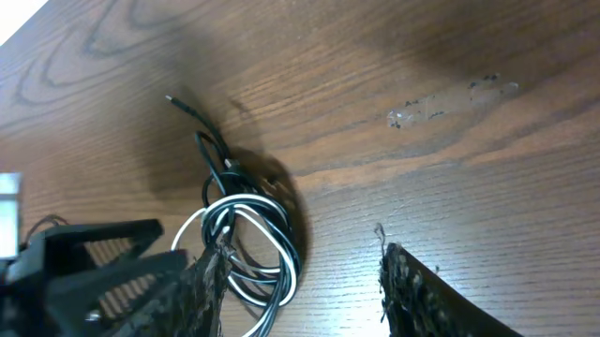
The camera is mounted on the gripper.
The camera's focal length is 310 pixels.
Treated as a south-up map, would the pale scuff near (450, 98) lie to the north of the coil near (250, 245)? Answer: no
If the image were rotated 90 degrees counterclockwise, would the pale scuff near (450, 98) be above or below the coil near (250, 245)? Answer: above
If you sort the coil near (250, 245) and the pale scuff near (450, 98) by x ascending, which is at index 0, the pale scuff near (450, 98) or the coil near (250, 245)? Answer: the coil
